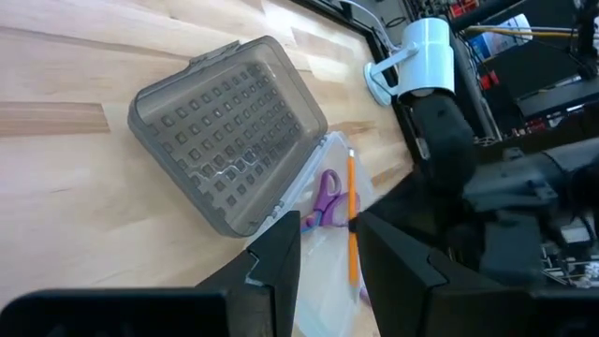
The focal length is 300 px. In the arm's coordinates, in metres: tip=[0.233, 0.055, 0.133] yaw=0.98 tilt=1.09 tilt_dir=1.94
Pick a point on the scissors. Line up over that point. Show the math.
Scissors: pixel (326, 195)
Where the gripper would land: (147, 271)
Gap right in the image ≈ 0.179 m
Gap up in the image ≈ 0.106 m
Image right, in the arm's axes = (cos(yaw), sin(yaw)) = (cos(0.98), sin(0.98)) = (0.557, 0.830)
Image up, in the arm's axes = (-sin(yaw), cos(yaw)) = (-0.830, 0.557)
Move = gap right · image right + gap up · image up = 0.179 · (0.557, 0.830) + 0.106 · (-0.830, 0.557) = (0.012, 0.208) m
Goal = tip + move = (0.233, 0.055) + (0.012, 0.208) = (0.245, 0.263) m
Distance to move = √(0.012² + 0.208²) = 0.208 m
Lined up to begin with (within 0.02 m)? 0.208 ≥ 0.02, so no
